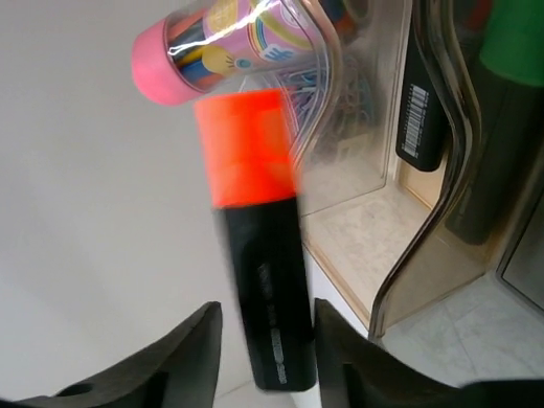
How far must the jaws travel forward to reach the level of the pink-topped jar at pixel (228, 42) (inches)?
Approx. 4.4 in.
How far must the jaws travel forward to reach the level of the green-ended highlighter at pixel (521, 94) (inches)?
Approx. 1.2 in.
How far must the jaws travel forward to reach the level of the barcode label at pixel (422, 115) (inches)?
Approx. 2.6 in.
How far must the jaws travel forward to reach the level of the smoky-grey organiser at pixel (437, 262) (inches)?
Approx. 1.0 in.
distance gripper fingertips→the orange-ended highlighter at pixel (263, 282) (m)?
Distance is 0.027 m.
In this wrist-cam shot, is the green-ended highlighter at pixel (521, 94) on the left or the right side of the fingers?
From what I can see, right.
